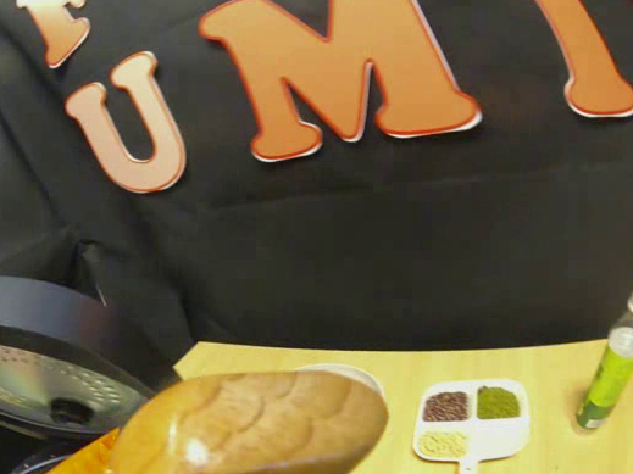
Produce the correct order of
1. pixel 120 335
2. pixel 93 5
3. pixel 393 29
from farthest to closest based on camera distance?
pixel 93 5, pixel 393 29, pixel 120 335

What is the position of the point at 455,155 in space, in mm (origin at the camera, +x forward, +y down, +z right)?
(559, -133, 222)

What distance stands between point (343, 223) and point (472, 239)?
22.4cm

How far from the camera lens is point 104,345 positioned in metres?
0.173

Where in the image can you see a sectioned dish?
(470, 420)

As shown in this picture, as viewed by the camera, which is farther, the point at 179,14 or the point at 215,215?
the point at 215,215

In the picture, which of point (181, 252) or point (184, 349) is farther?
point (184, 349)

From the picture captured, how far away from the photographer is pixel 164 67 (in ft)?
2.040

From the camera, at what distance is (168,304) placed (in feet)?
2.949

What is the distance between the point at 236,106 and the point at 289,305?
436mm

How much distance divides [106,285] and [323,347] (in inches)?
24.72

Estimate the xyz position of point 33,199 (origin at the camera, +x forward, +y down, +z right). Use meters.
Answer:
(0.871, -0.135, -0.765)

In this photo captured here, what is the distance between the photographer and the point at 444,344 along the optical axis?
2.247ft

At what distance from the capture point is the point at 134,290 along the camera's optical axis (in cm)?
92.2

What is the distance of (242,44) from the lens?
1.851 feet

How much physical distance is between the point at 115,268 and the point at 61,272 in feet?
0.733

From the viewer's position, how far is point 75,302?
177mm

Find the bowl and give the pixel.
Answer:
[243,463]

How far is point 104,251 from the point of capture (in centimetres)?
89.2
